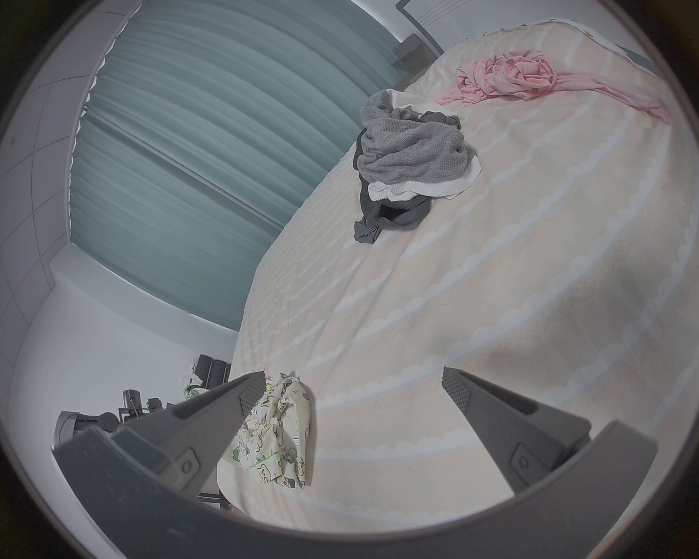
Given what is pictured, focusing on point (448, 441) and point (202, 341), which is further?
point (202, 341)

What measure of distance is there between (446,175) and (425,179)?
41 mm

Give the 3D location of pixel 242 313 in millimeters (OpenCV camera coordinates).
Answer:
(-1300, 413, 2070)

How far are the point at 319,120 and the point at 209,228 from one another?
122.4 cm

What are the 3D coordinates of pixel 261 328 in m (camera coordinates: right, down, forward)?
(-0.329, 0.183, 0.655)

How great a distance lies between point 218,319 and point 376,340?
248.9 cm

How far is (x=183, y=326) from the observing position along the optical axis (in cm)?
172.8

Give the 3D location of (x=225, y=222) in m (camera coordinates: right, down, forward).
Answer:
(-1.035, -0.478, 1.356)

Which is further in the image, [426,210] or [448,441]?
[426,210]

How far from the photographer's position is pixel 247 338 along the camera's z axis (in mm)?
760

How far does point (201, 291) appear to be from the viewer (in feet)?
5.64

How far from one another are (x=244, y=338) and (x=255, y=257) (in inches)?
40.17

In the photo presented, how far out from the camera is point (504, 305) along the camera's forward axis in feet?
0.48

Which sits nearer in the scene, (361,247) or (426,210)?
(426,210)

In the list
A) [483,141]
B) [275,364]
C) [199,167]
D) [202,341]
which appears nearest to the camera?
[483,141]

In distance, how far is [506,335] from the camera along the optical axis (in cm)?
13.5

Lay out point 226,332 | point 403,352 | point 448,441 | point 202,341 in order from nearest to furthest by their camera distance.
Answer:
point 448,441, point 403,352, point 202,341, point 226,332

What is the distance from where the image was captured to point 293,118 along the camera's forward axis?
3.288ft

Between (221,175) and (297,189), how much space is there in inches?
23.63

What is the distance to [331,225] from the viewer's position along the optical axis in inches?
22.29

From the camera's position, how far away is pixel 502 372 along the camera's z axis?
0.407ft

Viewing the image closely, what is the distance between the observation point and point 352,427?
0.672 feet

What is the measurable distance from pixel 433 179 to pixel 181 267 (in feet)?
7.16
